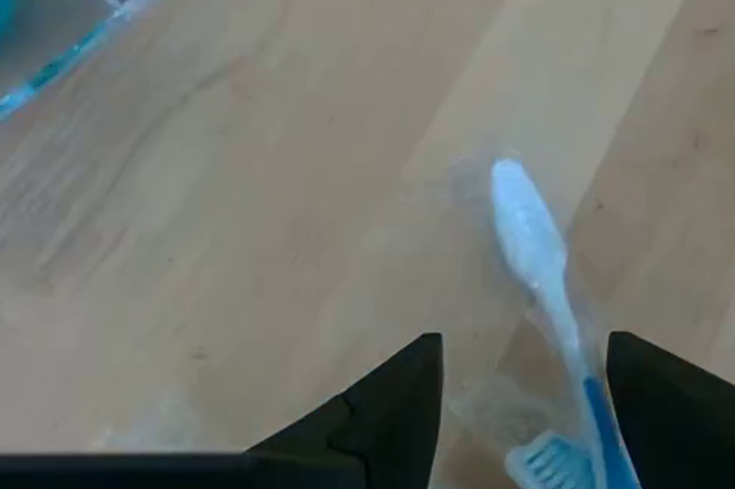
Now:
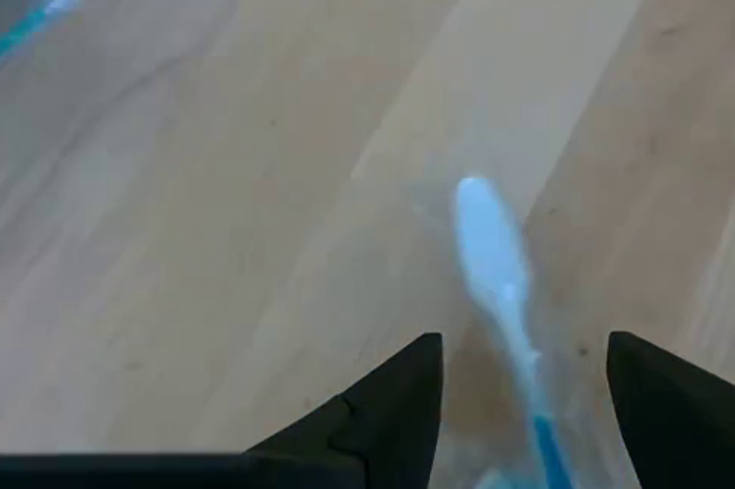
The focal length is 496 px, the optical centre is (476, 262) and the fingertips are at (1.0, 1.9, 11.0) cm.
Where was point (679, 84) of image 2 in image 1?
[721, 82]
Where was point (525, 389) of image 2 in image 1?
[572, 360]
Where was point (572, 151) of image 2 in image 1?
[617, 149]
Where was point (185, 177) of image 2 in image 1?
[247, 174]
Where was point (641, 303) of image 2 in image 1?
[684, 293]
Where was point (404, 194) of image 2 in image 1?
[452, 187]
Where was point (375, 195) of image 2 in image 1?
[424, 188]
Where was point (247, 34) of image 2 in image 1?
[305, 36]
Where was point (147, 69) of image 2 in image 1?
[209, 72]
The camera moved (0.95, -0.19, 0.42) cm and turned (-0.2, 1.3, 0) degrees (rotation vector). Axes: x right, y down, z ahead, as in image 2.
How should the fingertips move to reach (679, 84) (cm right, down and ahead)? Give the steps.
In image 1: (721, 82)
Lens distortion: small
Without the rotation = (721, 82) rotated by (0.2, -1.3, 0) degrees = (707, 82)
Disparity in x = 707 − 679 = 28 px
Pixels from centre = 707 − 476 = 231 px
Depth = (focal length × move right − pixels from centre × move ahead) / disparity = (496 × 0.95 − 231 × 0.42) / 28 = (471.2 − 97.02) / 28 = 374.18 / 28 = 13.4 cm
Right of the camera = (x − centre x) × depth / focal length = (679 − 476) × 13.4 / 496 = 5.5 cm
Down from the camera = (y − centre y) × depth / focal length = (84 − 262) × 13.4 / 496 = -4.8 cm
From the fingertips = (right, down, depth) − fingertips = (5.5, -4.8, 13.4) − (1.0, 1.9, 11.0) = (4.5, -6.7, 2.4) cm
Is that point where the fingertips would close? no
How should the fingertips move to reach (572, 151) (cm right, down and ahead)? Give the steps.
In image 1: (617, 149)
Lens distortion: small
Without the rotation = (617, 149) rotated by (0.2, -1.3, 0) degrees = (605, 148)
Disparity in x = 605 − 572 = 33 px
Pixels from centre = 605 − 476 = 129 px
Depth = (focal length × move right − pixels from centre × move ahead) / disparity = (496 × 0.95 − 129 × 0.42) / 33 = (471.2 − 54.18) / 33 = 417.02 / 33 = 12.6 cm
Right of the camera = (x − centre x) × depth / focal length = (572 − 476) × 12.6 / 496 = 2.4 cm
Down from the camera = (y − centre y) × depth / focal length = (151 − 262) × 12.6 / 496 = -2.8 cm
From the fingertips = (right, down, depth) − fingertips = (2.4, -2.8, 12.6) − (1.0, 1.9, 11.0) = (1.4, -4.7, 1.6) cm
Is that point where the fingertips would close? no
